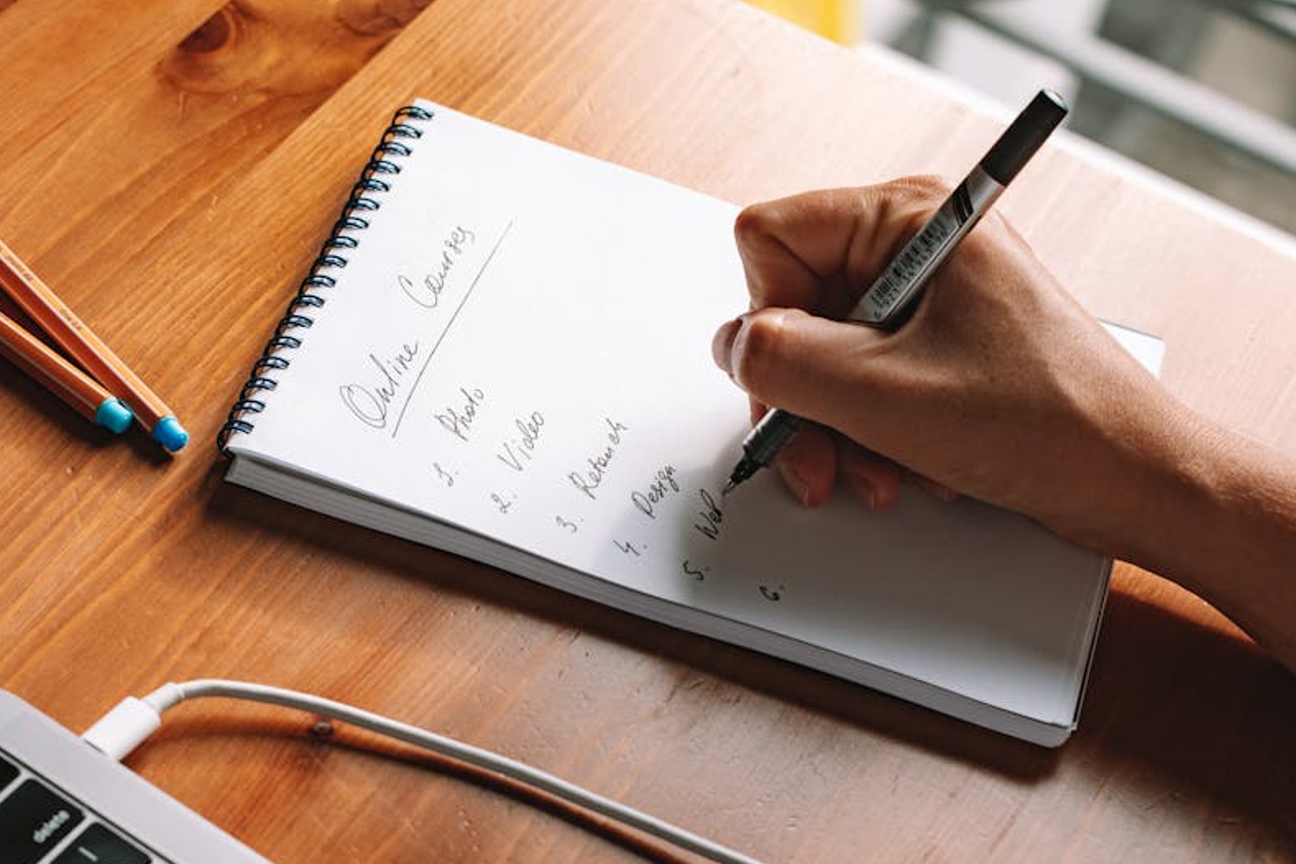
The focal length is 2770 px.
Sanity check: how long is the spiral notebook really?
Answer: ~21.8 centimetres
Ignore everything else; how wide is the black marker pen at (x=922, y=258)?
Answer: ~0.9 centimetres
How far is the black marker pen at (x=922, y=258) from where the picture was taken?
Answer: ~66.9 centimetres
